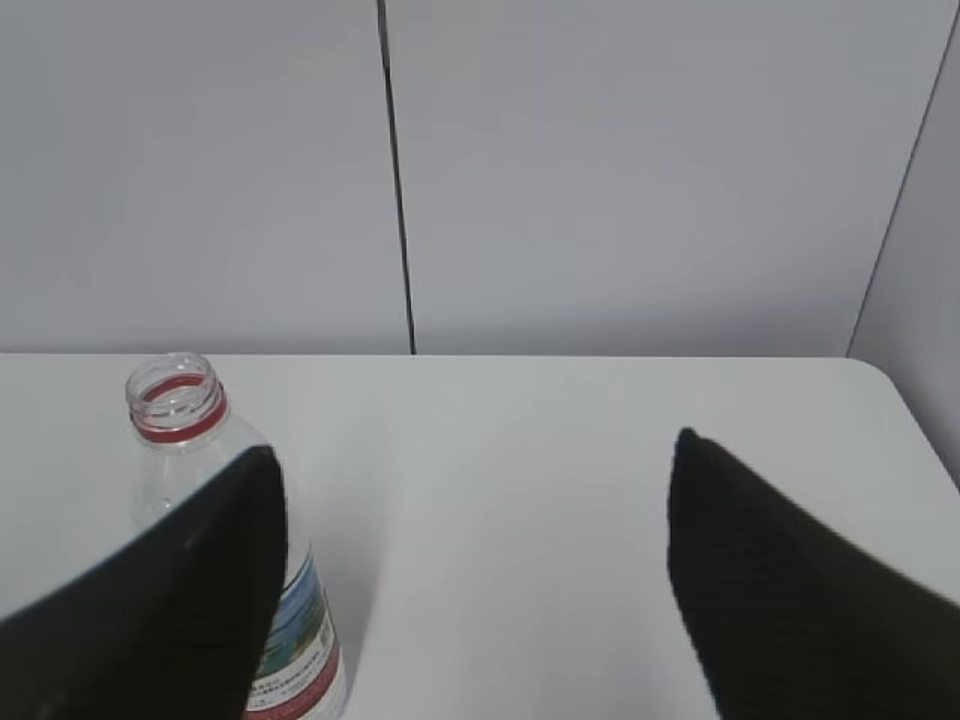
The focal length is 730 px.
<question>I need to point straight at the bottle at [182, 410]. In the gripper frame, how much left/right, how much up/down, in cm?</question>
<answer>Go 9.8 cm to the left and 5.5 cm down.</answer>
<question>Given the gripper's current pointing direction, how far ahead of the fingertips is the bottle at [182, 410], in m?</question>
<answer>Still 0.122 m.</answer>
